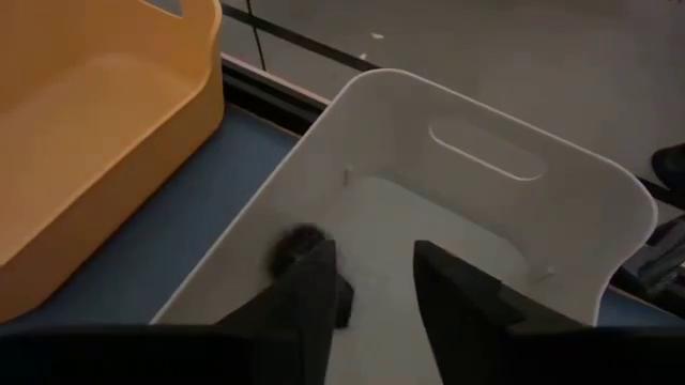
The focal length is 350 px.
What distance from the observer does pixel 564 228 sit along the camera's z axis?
17.4cm

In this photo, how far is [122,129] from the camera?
23.0cm

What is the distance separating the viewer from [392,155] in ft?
0.693

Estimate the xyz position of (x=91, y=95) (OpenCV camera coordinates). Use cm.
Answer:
(-17.8, -6.9, 24.1)

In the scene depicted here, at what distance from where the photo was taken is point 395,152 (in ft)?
0.685

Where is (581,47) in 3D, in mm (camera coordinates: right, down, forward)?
(1043, -648, 1520)

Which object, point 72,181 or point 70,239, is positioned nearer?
point 70,239

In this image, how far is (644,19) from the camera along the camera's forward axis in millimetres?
1668

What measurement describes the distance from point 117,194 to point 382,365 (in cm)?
16.0

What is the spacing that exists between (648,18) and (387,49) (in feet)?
4.410

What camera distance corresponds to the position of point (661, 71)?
1487 millimetres

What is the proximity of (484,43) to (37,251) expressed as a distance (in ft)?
5.433

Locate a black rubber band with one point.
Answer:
(297, 248)

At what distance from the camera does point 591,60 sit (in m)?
1.483

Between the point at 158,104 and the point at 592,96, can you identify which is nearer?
the point at 158,104

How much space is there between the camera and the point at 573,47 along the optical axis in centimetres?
151.5

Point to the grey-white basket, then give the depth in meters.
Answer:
(503, 214), 0.198 meters

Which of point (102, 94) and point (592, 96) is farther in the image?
point (592, 96)

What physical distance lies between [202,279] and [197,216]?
0.101 m
